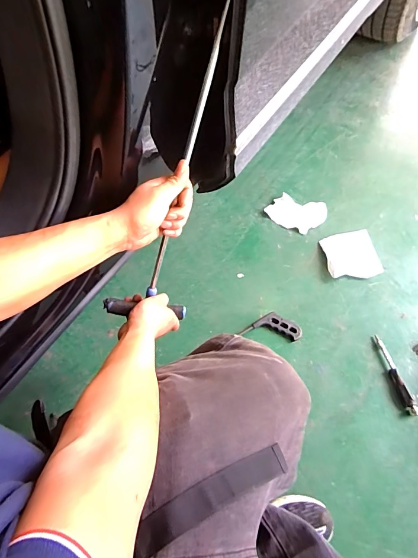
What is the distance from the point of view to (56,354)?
0.867 m

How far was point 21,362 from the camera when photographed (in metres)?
0.526

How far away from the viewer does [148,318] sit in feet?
1.832

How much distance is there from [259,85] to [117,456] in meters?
0.495

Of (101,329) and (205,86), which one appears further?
(101,329)

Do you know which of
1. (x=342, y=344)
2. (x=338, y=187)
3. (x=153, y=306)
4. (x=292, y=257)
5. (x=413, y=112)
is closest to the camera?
(x=153, y=306)

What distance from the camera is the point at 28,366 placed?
53.5 cm

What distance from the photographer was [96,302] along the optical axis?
3.014 ft

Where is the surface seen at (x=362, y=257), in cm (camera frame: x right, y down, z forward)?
(42.2, -5.8, 95.4)

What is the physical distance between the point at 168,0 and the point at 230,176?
245 mm

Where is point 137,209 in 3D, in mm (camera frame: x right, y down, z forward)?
(-96, -92, 457)

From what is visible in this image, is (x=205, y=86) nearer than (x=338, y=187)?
Yes

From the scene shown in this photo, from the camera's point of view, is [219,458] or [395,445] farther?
[395,445]

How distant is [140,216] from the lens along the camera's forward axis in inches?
18.03

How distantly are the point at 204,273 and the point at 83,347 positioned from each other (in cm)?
37.4

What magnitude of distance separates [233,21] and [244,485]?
1.696 feet

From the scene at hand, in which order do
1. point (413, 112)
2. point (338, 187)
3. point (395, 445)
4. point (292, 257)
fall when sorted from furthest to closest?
point (413, 112) → point (338, 187) → point (292, 257) → point (395, 445)

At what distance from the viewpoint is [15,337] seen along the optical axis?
501mm

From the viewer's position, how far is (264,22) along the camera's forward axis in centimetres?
41.4

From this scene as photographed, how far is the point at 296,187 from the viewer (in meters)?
1.070

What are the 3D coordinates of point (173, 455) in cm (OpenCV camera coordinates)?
(-4.1, 20.6, 39.8)

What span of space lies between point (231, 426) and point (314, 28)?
0.605m

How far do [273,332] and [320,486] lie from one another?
342 millimetres
